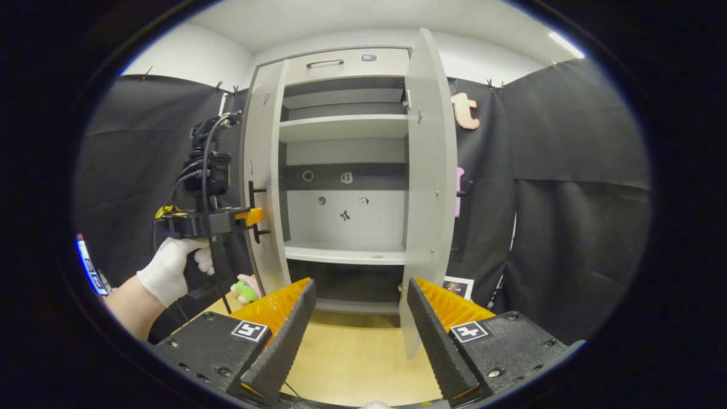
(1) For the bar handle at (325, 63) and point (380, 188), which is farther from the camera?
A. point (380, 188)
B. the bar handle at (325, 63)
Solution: A. point (380, 188)
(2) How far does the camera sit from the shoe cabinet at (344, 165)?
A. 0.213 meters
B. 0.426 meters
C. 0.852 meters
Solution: C. 0.852 meters
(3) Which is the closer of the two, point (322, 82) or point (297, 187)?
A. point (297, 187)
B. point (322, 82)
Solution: B. point (322, 82)
